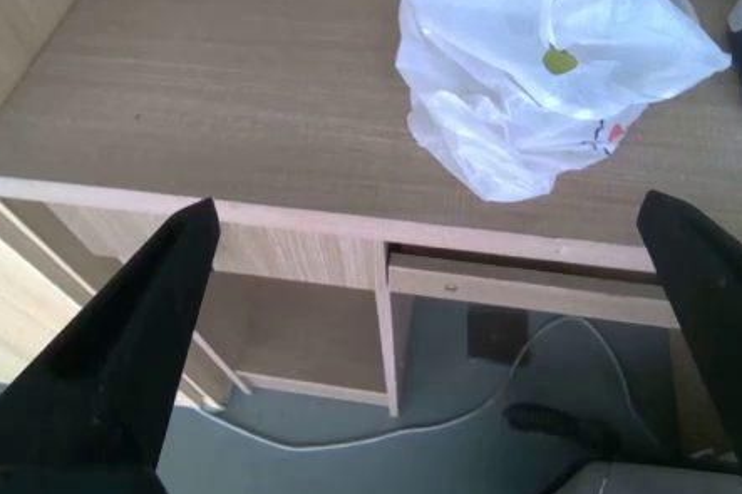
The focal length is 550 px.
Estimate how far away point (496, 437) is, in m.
0.929
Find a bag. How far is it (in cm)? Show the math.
Location: (551, 42)
Opposite edges: (397, 64), (727, 64)
Size in the image = 727 − 397 = 330 px
True size ≈ 19.1 cm
Distance from the camera = focal length × true size ÷ size in the image = 550 × 19.1 ÷ 330 = 31.8 cm
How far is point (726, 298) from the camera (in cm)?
9.4
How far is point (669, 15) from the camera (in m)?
0.288
